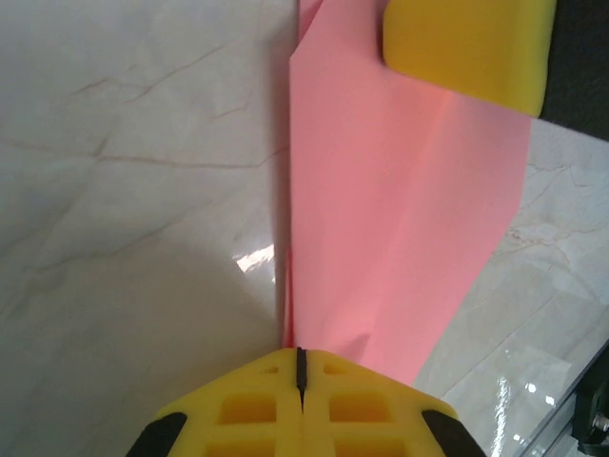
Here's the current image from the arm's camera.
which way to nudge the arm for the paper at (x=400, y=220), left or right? right
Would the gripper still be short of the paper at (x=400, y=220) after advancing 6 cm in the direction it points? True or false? False
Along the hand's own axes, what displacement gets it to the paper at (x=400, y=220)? Right: 2.9 cm, up: 2.6 cm and forward: 3.2 cm
